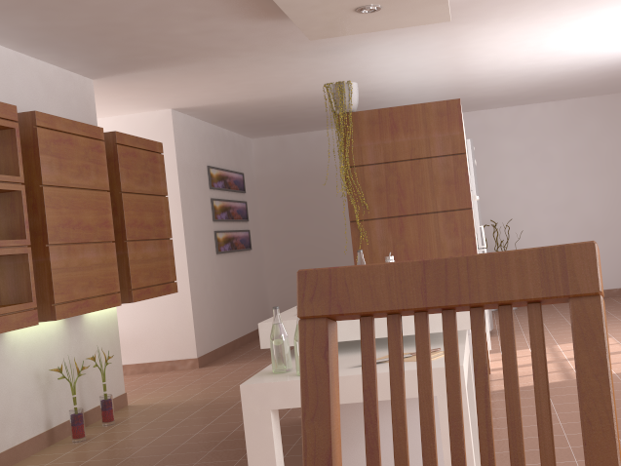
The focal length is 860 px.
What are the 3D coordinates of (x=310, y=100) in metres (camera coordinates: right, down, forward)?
(0.00, -1.33, 8.72)

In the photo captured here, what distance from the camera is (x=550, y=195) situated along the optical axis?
1061cm

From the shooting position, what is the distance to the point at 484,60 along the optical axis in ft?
24.5

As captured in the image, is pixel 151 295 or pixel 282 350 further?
pixel 151 295

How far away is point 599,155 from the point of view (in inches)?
413

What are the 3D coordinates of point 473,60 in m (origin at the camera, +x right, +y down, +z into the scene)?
(1.42, -1.50, 7.43)

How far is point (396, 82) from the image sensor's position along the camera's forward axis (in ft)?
26.7

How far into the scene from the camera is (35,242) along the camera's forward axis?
5.03 meters

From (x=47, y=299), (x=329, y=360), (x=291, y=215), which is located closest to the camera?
(x=329, y=360)

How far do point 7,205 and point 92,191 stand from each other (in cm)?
87

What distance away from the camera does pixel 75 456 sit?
16.8 ft

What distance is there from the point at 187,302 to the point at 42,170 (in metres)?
3.52

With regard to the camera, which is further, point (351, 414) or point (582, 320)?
point (351, 414)

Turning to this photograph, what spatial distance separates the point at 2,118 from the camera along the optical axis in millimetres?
4693

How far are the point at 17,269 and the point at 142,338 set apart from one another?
3759 millimetres

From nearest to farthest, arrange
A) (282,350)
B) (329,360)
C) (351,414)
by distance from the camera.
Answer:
(329,360), (282,350), (351,414)

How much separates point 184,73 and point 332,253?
4.77 meters

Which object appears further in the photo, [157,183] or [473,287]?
[157,183]

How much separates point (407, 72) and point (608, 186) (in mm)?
4066

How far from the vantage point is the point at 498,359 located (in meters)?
6.78

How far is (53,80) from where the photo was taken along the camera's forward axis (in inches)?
240

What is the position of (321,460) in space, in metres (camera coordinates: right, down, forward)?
(0.01, 0.25, 0.94)

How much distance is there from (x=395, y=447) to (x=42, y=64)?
218 inches
